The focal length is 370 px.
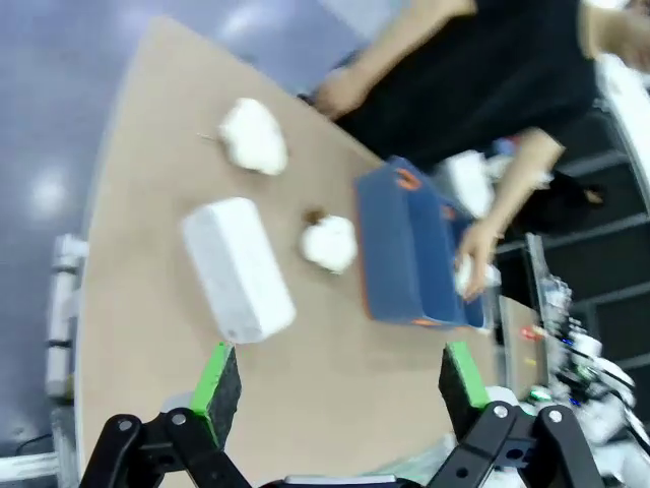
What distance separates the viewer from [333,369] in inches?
19.14

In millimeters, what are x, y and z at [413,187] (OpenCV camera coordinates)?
(178, -123, 713)

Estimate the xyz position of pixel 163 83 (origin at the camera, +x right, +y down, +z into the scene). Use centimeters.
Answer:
(-19.2, -19.6, 37.7)

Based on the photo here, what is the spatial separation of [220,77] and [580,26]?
0.74 metres

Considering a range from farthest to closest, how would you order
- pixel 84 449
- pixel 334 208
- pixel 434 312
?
pixel 434 312 > pixel 334 208 > pixel 84 449

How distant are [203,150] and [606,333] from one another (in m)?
4.60

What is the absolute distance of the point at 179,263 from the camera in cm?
35.0

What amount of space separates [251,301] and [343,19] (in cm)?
314.4

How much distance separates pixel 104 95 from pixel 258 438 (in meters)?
1.33

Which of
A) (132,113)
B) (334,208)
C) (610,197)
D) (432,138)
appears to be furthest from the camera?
(610,197)

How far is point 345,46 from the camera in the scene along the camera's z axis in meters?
2.72

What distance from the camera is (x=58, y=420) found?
78.5cm

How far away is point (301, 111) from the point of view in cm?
58.5

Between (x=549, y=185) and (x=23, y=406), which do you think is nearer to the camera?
(x=23, y=406)

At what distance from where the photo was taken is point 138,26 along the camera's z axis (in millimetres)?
1272

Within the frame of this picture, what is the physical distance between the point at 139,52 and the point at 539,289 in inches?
164.73

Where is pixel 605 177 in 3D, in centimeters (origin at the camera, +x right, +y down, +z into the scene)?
(342.6, -87.8, 350.0)

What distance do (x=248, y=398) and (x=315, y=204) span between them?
11.64 inches

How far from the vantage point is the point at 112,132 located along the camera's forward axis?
0.32 meters

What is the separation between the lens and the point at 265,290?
1.101 feet

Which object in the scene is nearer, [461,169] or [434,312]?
[434,312]

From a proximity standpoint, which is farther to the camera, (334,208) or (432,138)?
(432,138)

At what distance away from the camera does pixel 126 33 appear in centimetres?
122.3
